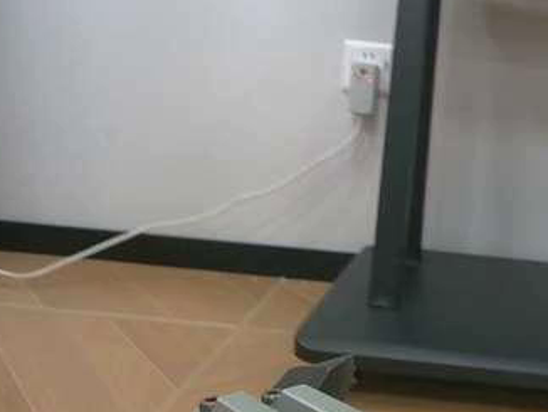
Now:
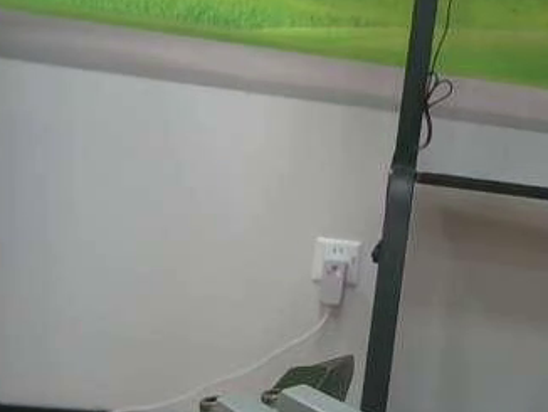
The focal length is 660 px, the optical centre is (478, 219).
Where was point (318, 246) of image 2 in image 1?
[345, 50]
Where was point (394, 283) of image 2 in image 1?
[410, 61]
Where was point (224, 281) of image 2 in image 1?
[248, 93]
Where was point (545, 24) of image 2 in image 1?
out of view
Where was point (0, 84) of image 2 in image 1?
out of view
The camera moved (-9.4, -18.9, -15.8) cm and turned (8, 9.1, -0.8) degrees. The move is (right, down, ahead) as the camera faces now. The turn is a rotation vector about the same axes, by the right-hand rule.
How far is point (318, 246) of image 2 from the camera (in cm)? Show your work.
Match in image 1: (345, 50)
Lens distortion: small
Corrected for the turn = (345, 50) rotated by (-8, -9.1, 0.8) degrees = (238, 138)
Disparity in y = 138 - 246 = -108 px
Pixels from centre = 138 - 219 = -81 px
Depth = (focal length × move down - pixels from centre × move ahead) / disparity = (660 × (-18.9) - (-81) × (-15.8)) / (-108) = (-12474 - 1279.8) / (-108) = -13753.8 / (-108) = 127.3 cm
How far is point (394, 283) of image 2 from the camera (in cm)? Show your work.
Match in image 1: (410, 61)
Lens distortion: small
Corrected for the turn = (410, 61) rotated by (-8, -9.1, 0.8) degrees = (306, 151)
Disparity in y = 151 - 283 = -132 px
Pixels from centre = 151 - 219 = -68 px
Depth = (focal length × move down - pixels from centre × move ahead) / disparity = (660 × (-18.9) - (-68) × (-15.8)) / (-132) = (-12474 - 1074.4) / (-132) = -13548.4 / (-132) = 102.6 cm
